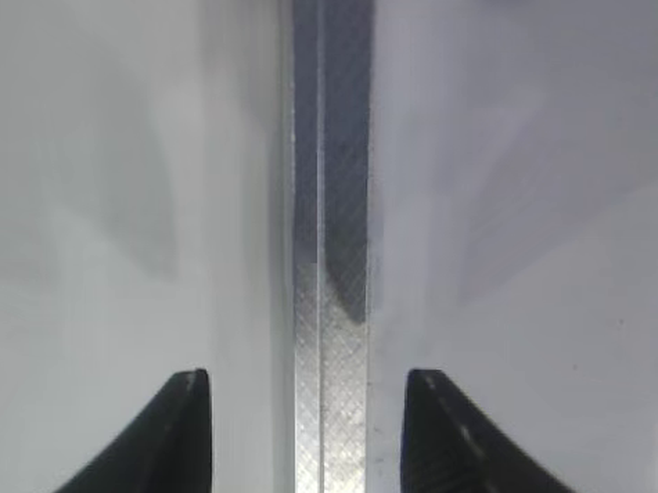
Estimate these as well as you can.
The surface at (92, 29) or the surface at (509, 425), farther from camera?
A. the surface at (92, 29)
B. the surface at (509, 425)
B
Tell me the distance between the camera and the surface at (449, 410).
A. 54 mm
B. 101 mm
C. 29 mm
B
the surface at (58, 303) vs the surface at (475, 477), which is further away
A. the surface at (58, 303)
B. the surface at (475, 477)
A
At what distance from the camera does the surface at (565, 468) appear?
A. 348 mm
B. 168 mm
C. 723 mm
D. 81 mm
B
